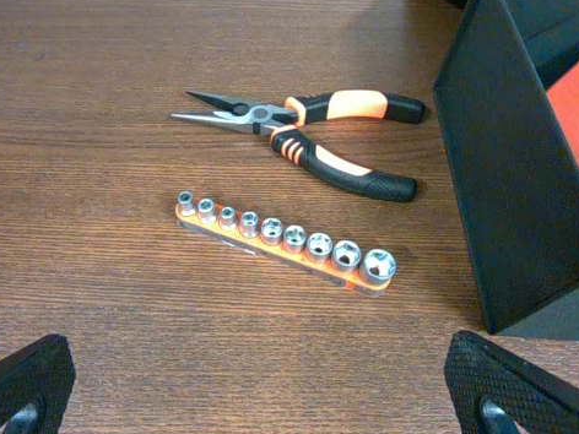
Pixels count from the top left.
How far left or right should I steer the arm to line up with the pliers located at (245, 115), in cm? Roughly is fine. 1 centimetre left
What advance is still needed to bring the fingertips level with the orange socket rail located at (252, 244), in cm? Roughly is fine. 11 centimetres
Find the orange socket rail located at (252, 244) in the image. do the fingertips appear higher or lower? lower
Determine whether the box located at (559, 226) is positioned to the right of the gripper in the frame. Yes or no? yes
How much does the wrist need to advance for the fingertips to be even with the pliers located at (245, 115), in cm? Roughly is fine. 19 centimetres
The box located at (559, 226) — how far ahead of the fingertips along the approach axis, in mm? 54 millimetres
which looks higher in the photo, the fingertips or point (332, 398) the fingertips
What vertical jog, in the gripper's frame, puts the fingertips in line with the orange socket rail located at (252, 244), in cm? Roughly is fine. 4 centimetres down
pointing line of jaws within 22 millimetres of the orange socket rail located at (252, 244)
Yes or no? no
